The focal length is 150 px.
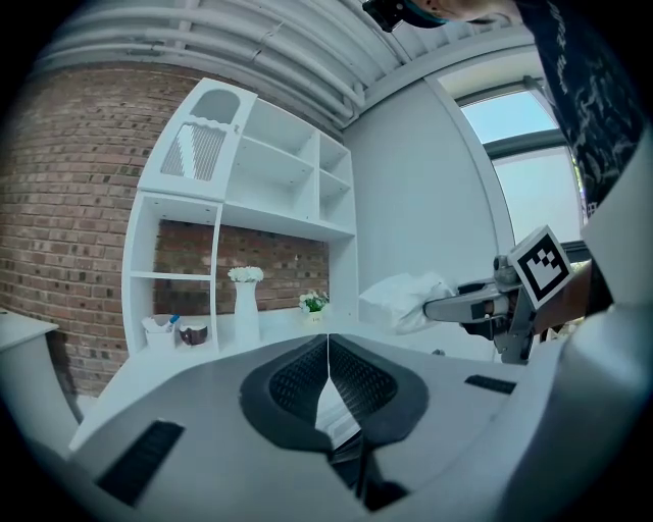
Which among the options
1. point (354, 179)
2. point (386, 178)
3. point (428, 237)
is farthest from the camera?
point (354, 179)

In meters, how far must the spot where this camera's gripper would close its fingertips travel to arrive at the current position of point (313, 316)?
0.690

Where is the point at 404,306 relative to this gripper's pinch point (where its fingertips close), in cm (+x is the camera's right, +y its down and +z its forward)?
(9.6, 0.8, 7.8)

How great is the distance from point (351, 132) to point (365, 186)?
0.762 m

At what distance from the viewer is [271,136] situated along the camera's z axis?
76.9cm

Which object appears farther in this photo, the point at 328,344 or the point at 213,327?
the point at 213,327

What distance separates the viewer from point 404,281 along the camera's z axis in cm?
22.2

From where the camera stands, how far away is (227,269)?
2.298 ft

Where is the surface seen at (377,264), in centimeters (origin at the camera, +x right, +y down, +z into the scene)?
(37.9, 3.0, 111.6)

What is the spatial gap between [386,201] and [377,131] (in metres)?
0.737

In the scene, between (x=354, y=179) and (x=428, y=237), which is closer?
(x=428, y=237)

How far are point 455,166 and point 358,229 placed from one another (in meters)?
0.839

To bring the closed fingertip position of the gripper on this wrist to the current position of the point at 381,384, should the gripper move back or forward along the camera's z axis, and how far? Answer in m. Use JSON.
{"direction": "back", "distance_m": 0.051}

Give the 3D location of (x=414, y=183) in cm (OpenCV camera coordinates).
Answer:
(60.0, -52.7, 89.8)

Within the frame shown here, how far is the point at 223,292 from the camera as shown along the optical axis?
0.680m

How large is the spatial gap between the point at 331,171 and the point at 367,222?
487mm

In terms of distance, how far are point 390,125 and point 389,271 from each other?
123.9 cm

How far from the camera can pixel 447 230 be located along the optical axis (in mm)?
753

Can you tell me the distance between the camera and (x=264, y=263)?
838 mm

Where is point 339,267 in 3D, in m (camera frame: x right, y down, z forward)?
(0.084, 0.046, 0.979)

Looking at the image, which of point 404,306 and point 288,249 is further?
point 288,249

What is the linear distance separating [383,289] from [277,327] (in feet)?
2.079

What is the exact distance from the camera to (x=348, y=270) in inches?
36.17

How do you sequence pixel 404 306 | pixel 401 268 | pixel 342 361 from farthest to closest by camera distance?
1. pixel 401 268
2. pixel 404 306
3. pixel 342 361

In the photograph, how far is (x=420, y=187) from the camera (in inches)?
34.25

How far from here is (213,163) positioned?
1.370 feet

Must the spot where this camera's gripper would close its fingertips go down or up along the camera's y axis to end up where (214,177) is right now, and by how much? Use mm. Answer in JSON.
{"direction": "up", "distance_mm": 333}
